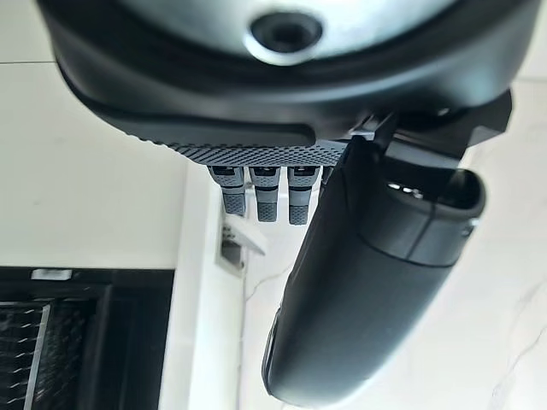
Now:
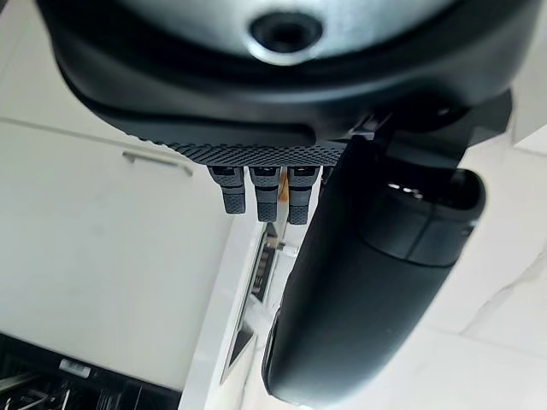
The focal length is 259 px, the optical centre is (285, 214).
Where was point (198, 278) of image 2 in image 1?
[173, 158]
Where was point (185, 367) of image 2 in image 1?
[176, 244]
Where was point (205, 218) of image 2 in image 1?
hidden
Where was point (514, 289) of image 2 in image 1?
hidden
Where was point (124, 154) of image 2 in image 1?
hidden
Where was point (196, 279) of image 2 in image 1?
[171, 160]
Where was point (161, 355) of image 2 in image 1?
[148, 239]
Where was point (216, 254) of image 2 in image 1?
hidden
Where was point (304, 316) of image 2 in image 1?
on the gripper
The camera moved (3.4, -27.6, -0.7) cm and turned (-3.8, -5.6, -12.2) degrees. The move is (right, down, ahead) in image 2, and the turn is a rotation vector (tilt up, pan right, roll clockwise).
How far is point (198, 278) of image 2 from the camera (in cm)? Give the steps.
Same point in image 1: (173, 158)
Lens distortion: small
With the camera's turn undone = (173, 158) rotated by (3.8, 5.6, 12.2) degrees = (216, 122)
Disparity in y = 122 - 278 = -156 px
Pixels from centre = 122 - 214 = -92 px
Depth = (focal length · move down - pixels from centre · move ahead) / disparity = (259 · (-27.6) - (-92) · (-0.7)) / (-156) = (-7148.4 - 64.4) / (-156) = -7212.8 / (-156) = 46.2 cm
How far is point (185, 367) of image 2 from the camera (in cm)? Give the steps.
Same point in image 1: (176, 244)
Lens distortion: small
With the camera's turn undone = (176, 244) rotated by (3.8, 5.6, 12.2) degrees = (203, 206)
Disparity in y = 206 - 367 = -161 px
Pixels from centre = 206 - 214 = -8 px
Depth = (focal length · move down - pixels from centre · move ahead) / disparity = (259 · (-27.6) - (-8) · (-0.7)) / (-161) = (-7148.4 - 5.6) / (-161) = -7154 / (-161) = 44.4 cm
